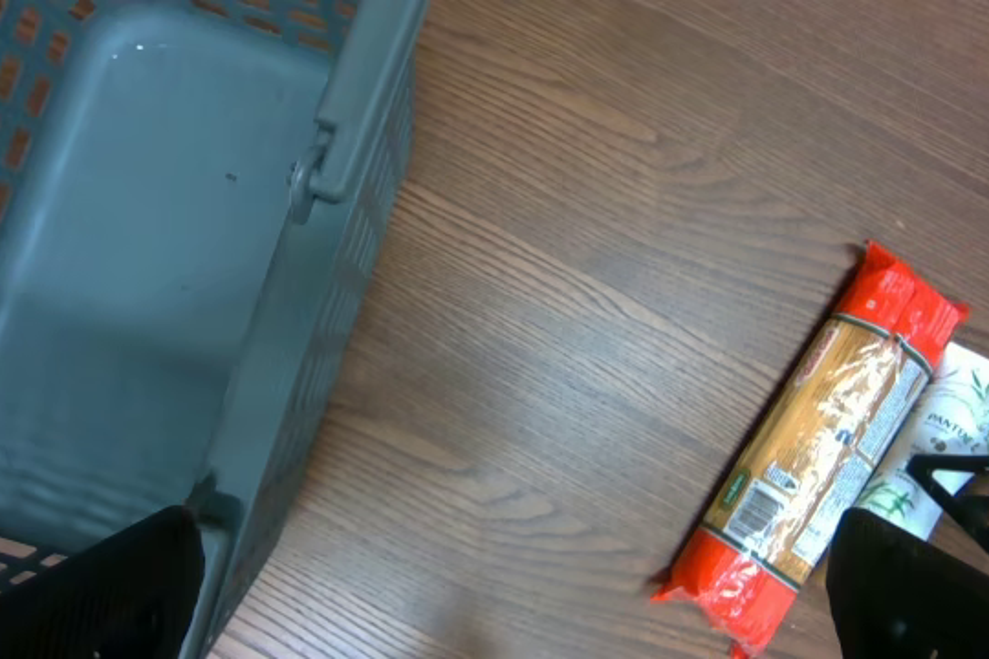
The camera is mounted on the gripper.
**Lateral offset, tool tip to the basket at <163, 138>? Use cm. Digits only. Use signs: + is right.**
-24.0

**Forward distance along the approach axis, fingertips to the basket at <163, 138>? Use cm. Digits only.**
36.0

